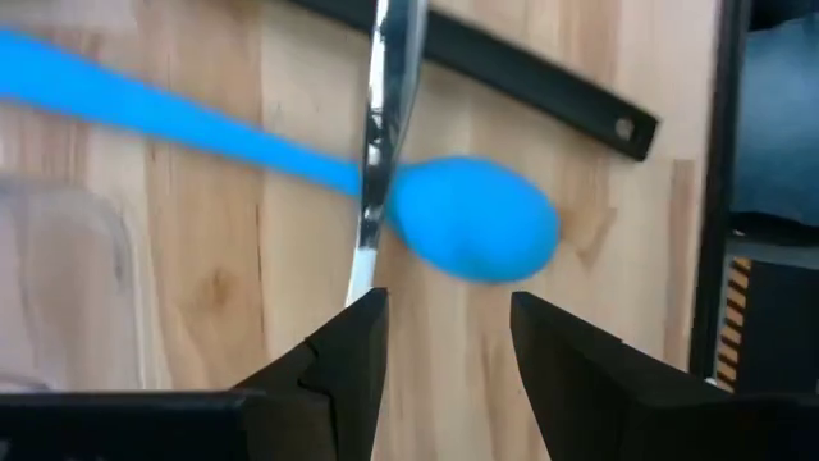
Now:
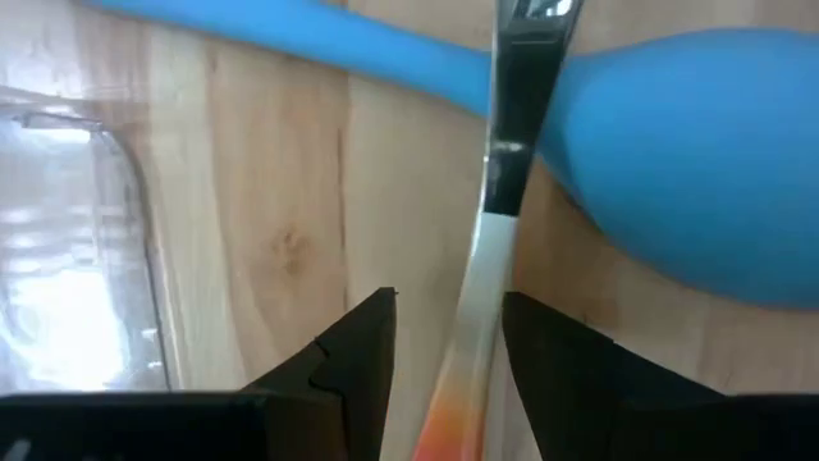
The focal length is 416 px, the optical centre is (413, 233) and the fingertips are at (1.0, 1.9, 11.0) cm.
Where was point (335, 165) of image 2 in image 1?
[255, 230]
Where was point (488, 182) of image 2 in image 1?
[361, 232]
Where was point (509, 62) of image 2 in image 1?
[366, 169]
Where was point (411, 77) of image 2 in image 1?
[310, 174]
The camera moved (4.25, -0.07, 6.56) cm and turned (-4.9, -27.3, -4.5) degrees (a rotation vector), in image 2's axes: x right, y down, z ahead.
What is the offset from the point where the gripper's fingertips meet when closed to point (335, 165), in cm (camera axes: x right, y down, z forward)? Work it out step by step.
In image 1: (255, 230)
Lens distortion: small
With the camera's turn undone = (255, 230) rotated by (4.9, 27.3, 4.5) degrees = (462, 191)
Disparity in x = 462 − 335 = 127 px
Pixels from centre = 462 − 413 = 49 px
Depth = (focal length × move right − pixels from centre × move ahead) / disparity = (416 × 4.25 − 49 × 6.56) / 127 = (1768 − 321.44) / 127 = 1446.56 / 127 = 11.4 cm
Right of the camera = (x − centre x) × depth / focal length = (335 − 413) × 11.4 / 416 = -2.1 cm
Down from the camera = (y − centre y) × depth / focal length = (165 − 233) × 11.4 / 416 = -1.9 cm
From the fingertips = (right, down, depth) − fingertips = (-2.1, -1.9, 11.4) − (1.0, 1.9, 11.0) = (-3.1, -3.8, 0.4) cm
Between the fingers? no
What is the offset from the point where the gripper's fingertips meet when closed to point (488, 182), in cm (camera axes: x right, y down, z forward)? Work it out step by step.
In image 1: (361, 232)
Lens distortion: small
With the camera's turn undone = (361, 232) rotated by (4.9, 27.3, 4.5) degrees = (568, 198)
Disparity in x = 568 − 488 = 80 px
Pixels from centre = 568 − 413 = 155 px
Depth = (focal length × move right − pixels from centre × move ahead) / disparity = (416 × 4.25 − 155 × 6.56) / 80 = (1768 − 1016.8) / 80 = 751.2 / 80 = 9.4 cm
Right of the camera = (x − centre x) × depth / focal length = (488 − 413) × 9.4 / 416 = 1.7 cm
Down from the camera = (y − centre y) × depth / focal length = (182 − 233) × 9.4 / 416 = -1.2 cm
From the fingertips = (right, down, depth) − fingertips = (1.7, -1.2, 9.4) − (1.0, 1.9, 11.0) = (0.7, -3.1, -1.6) cm
Between the fingers? no
